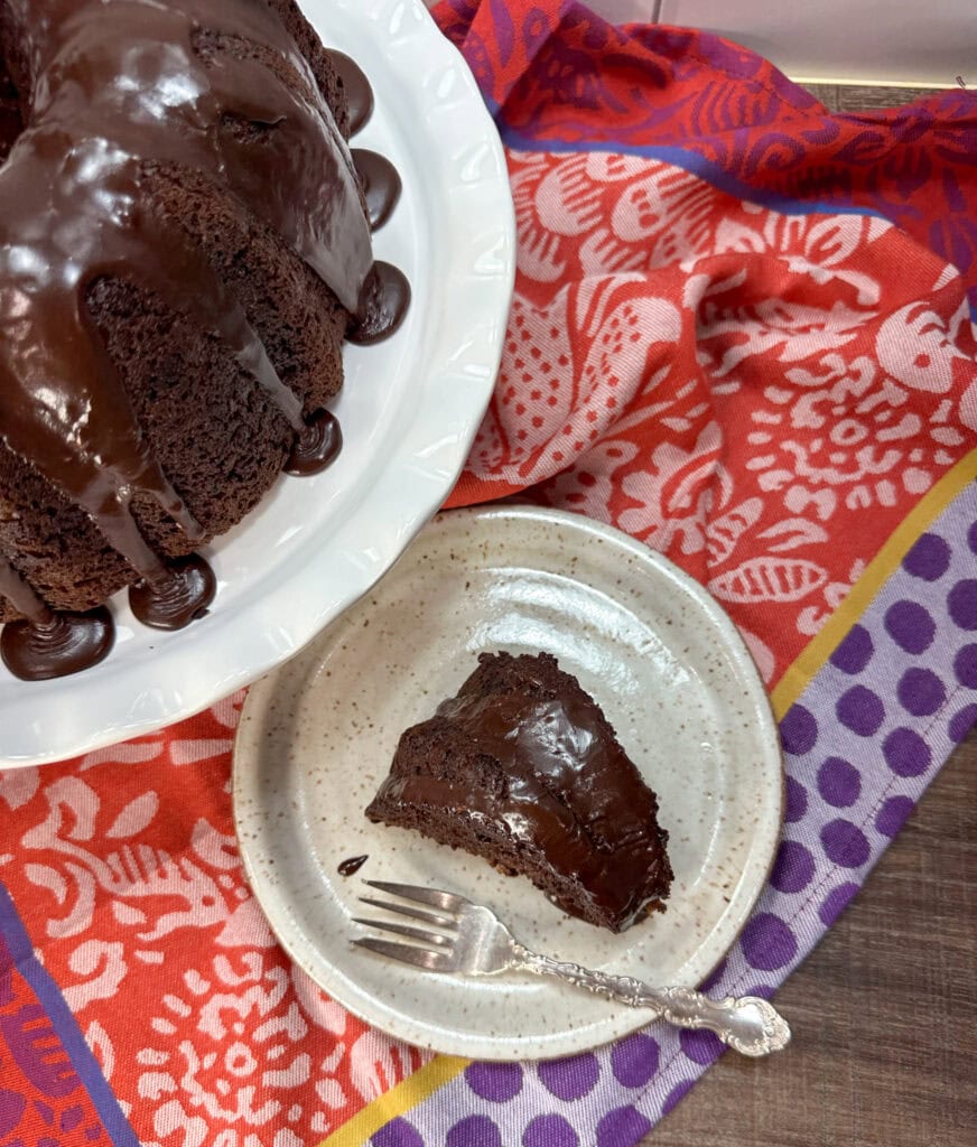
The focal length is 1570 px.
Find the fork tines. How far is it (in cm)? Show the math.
Pixel: (421, 935)
Edge pixels: (360, 902), (452, 941)
Span in the image = sqrt((452 - 360)^2 + (941 - 902)^2) = 100 px
Actual span ≈ 3.3 cm
Depth = focal length * actual span / span in the image = 1570 * 3.3 / 100 = 51.8 cm
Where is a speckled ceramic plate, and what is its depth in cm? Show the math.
Pixel: (427, 662)
Edge pixels: (271, 923), (734, 630)
Span in the image = sqrt((734 - 271)^2 + (923 - 630)^2) = 548 px
Actual span ≈ 19.0 cm
Depth = focal length * actual span / span in the image = 1570 * 19.0 / 548 = 54.4 cm
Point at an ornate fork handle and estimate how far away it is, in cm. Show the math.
Pixel: (679, 1004)
Edge pixels: (517, 956), (789, 1038)
Span in the image = sqrt((789 - 517)^2 + (1038 - 956)^2) = 284 px
Actual span ≈ 9.3 cm
Depth = focal length * actual span / span in the image = 1570 * 9.3 / 284 = 51.4 cm
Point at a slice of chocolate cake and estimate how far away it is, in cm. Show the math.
Pixel: (534, 791)
Edge pixels: (431, 717), (668, 892)
Span in the image = sqrt((668 - 431)^2 + (892 - 717)^2) = 295 px
Actual span ≈ 9.5 cm
Depth = focal length * actual span / span in the image = 1570 * 9.5 / 295 = 50.6 cm
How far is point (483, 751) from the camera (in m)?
0.511
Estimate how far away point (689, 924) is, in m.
0.520
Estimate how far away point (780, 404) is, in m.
0.584
